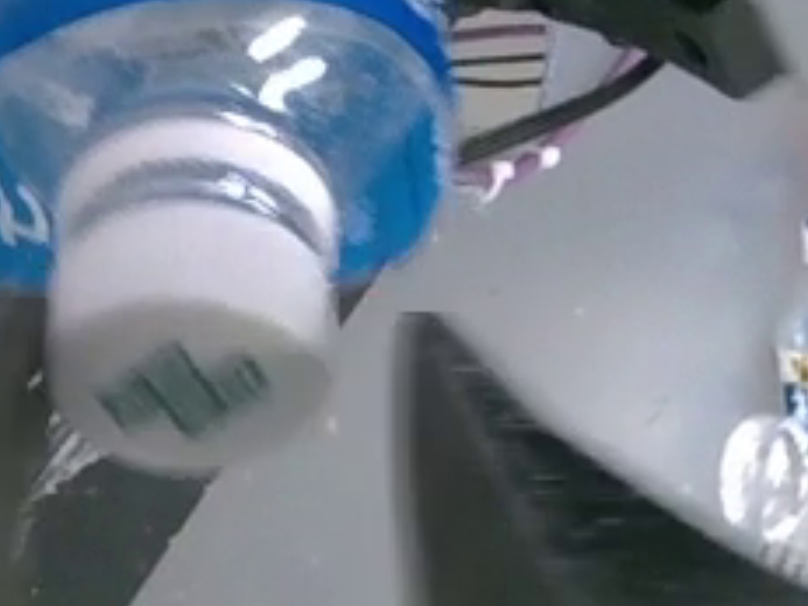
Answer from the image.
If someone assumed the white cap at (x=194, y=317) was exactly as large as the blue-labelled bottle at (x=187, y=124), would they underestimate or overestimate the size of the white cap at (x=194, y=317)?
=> overestimate
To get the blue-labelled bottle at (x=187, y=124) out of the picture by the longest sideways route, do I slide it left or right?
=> right
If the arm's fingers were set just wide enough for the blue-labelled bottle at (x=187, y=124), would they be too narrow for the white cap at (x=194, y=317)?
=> no
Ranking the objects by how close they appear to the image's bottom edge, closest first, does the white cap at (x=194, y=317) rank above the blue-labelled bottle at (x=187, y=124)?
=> yes
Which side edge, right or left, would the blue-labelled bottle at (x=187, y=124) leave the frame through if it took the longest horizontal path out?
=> right
